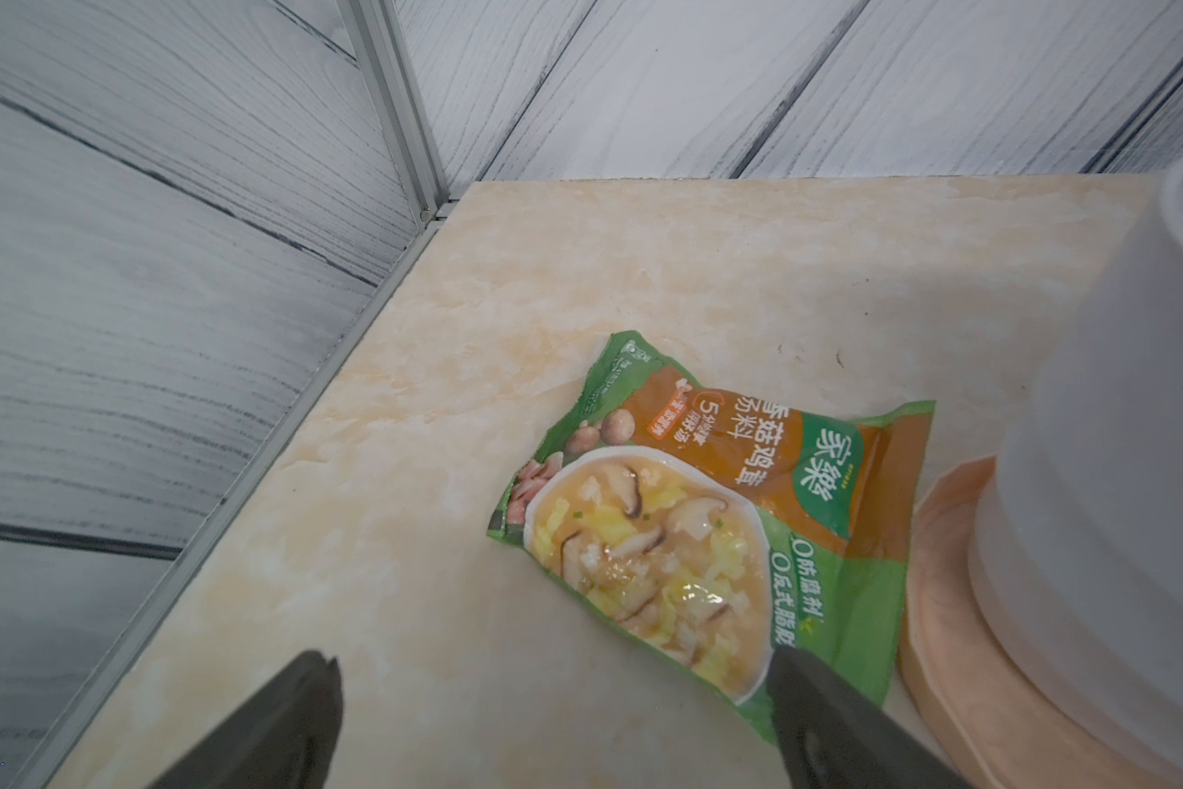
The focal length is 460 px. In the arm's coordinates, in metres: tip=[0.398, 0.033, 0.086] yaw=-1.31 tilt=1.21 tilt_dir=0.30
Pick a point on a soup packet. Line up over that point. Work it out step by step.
Soup packet: pixel (718, 512)
Spot straight below the gripper: (569, 735)
Offset right in the image ≈ 0.061 m
Offset up in the image ≈ 0.063 m
Image right, in the arm's axes = (cos(yaw), sin(yaw)) = (cos(-1.31), sin(-1.31)) = (0.258, -0.966)
Image up, in the arm's axes = (-sin(yaw), cos(yaw)) = (0.966, 0.258)
Move = offset right × image right + offset up × image up = 0.061 × (0.258, -0.966) + 0.063 × (0.966, 0.258) = (0.077, -0.043) m
New position = tip + move = (0.398, 0.033) + (0.077, -0.043) = (0.475, -0.010) m
Length of the move = √(0.077² + (-0.043)²) = 0.088 m
Lined up before the move (within 0.02 m)? 0.088 ≥ 0.02, so no
